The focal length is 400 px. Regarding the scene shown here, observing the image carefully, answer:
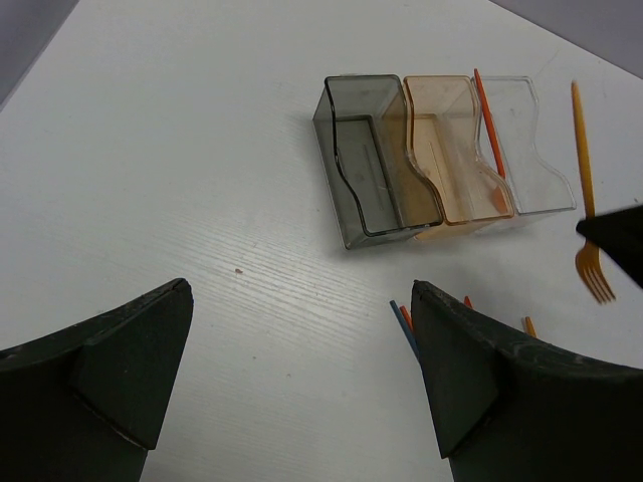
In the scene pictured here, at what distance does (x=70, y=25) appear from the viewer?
1.283 ft

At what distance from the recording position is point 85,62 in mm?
385

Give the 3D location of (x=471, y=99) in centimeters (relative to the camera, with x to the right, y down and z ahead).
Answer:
(16.8, -15.4, 41.7)

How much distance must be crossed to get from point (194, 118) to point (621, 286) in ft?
1.744

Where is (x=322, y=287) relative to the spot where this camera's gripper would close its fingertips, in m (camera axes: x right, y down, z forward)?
(0.013, 0.025, 0.233)

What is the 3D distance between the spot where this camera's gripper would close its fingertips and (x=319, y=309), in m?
0.231

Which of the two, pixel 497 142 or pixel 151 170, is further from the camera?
pixel 497 142

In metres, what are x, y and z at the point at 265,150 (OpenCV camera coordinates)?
(-0.050, -0.098, 0.407)

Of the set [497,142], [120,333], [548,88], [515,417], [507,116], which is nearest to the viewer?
[515,417]

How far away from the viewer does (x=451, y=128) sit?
0.458 meters

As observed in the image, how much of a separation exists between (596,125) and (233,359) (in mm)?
572

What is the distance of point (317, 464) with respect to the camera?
1.112 feet

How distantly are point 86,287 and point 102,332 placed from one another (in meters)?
0.280

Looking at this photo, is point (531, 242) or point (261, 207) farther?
point (531, 242)

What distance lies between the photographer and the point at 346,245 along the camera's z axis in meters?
0.397

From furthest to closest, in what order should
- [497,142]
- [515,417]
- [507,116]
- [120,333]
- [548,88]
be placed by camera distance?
[548,88]
[507,116]
[497,142]
[120,333]
[515,417]

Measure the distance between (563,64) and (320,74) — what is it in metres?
0.374

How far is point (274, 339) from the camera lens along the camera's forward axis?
0.358 m

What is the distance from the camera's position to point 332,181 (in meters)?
0.413

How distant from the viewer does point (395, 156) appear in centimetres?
42.0

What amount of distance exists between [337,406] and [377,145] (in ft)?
0.900

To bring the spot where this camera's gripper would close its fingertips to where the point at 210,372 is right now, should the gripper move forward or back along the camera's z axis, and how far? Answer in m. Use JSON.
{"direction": "forward", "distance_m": 0.188}

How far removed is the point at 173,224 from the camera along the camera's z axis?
1.193 ft

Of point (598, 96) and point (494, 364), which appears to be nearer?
point (494, 364)

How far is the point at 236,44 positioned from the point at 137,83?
0.117 m

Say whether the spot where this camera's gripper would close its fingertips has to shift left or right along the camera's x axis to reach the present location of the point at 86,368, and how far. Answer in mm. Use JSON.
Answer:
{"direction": "left", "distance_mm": 42}

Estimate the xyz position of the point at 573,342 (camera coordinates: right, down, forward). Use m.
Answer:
(0.289, 0.109, 0.434)
